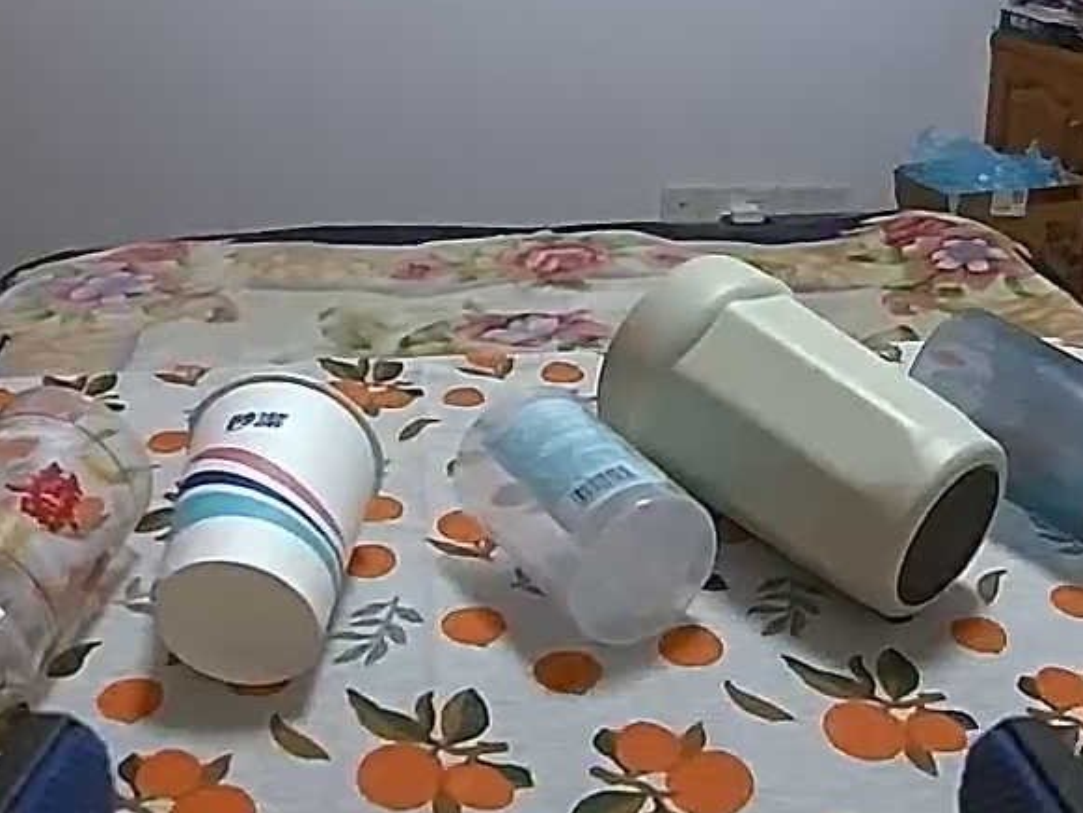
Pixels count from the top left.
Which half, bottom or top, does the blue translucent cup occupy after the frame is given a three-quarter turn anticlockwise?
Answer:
bottom
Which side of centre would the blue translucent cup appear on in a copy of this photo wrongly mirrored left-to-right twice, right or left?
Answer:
right
